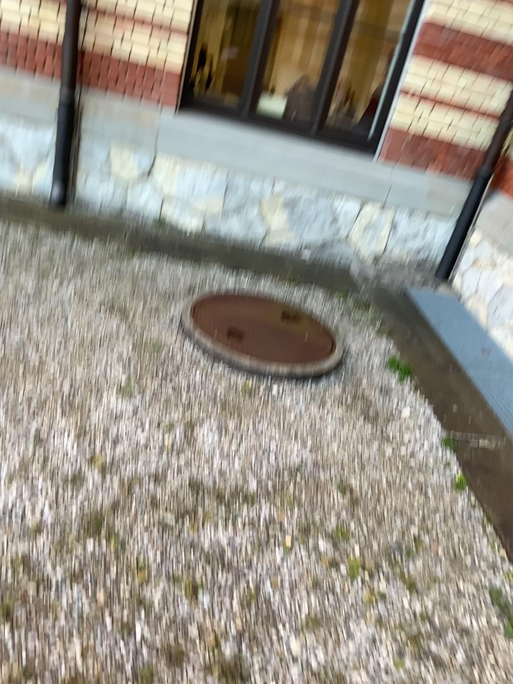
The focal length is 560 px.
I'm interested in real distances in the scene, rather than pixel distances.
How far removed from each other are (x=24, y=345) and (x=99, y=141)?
2.17 metres

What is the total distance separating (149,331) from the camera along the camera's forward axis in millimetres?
3139

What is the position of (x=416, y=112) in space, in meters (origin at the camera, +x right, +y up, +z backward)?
(1.28, 1.77, -4.48)

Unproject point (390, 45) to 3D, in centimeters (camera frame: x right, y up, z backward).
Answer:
(108, 232, -452)

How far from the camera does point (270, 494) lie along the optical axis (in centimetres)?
220

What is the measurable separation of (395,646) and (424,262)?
3.68 meters

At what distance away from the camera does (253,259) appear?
15.0 ft

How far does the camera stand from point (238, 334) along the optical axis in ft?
10.6

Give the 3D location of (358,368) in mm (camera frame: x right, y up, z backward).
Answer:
(607, -202, -3344)

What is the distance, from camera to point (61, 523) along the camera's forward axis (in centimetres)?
187

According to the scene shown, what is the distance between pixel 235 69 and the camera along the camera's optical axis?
4.52m

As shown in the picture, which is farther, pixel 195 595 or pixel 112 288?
pixel 112 288

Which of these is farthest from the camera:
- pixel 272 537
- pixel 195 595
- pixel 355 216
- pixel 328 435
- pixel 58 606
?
pixel 355 216

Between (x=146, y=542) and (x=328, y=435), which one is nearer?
(x=146, y=542)

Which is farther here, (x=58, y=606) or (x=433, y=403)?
(x=433, y=403)

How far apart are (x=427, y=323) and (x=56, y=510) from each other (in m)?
3.04

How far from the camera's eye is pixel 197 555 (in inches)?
73.7

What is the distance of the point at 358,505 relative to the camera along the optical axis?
2271 mm

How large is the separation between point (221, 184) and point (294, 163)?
0.61 m

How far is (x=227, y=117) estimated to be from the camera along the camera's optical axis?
4.62m

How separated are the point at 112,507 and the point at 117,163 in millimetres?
3152

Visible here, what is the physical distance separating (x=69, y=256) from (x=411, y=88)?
2910 mm

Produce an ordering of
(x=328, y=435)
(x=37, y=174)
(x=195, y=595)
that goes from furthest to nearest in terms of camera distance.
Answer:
(x=37, y=174) → (x=328, y=435) → (x=195, y=595)
